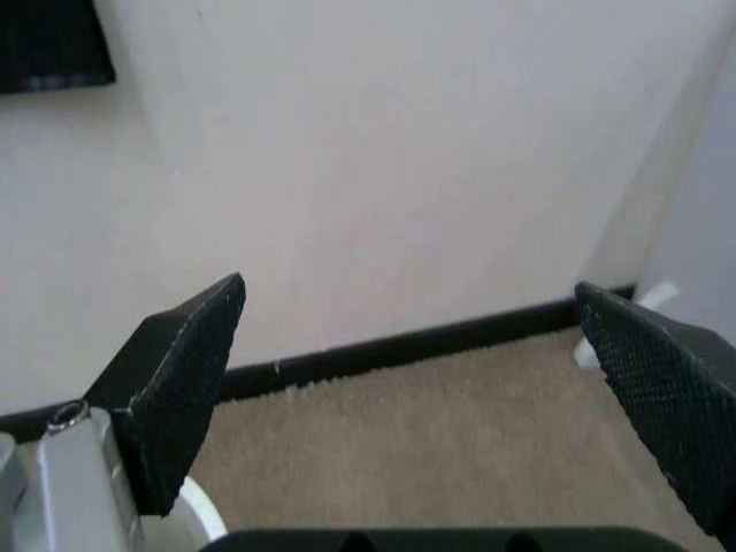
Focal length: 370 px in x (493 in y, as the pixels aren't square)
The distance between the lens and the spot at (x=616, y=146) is 54.4 cm.
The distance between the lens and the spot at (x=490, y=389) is 63.3 cm.
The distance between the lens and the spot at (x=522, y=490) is 52.3 cm.
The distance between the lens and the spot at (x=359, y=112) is 46.4 cm.
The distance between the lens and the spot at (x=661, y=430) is 8.5 cm.
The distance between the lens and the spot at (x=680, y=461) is 8.1 cm.
